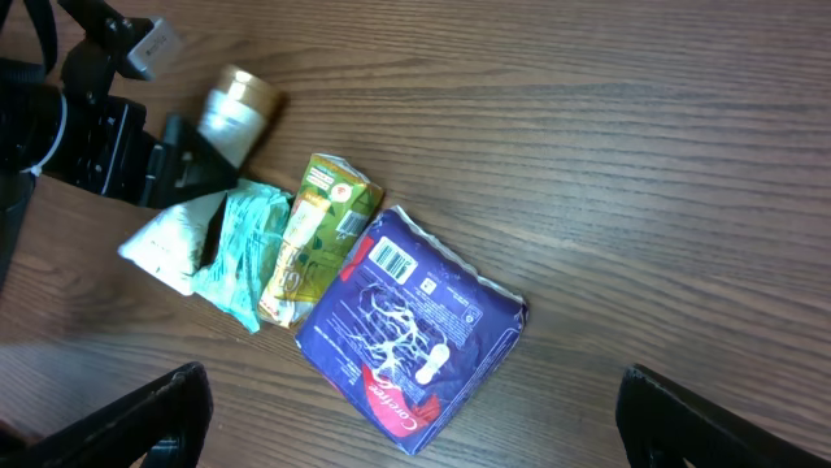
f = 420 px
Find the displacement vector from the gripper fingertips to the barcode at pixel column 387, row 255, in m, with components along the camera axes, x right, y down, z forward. [-0.016, -0.019, 0.198]
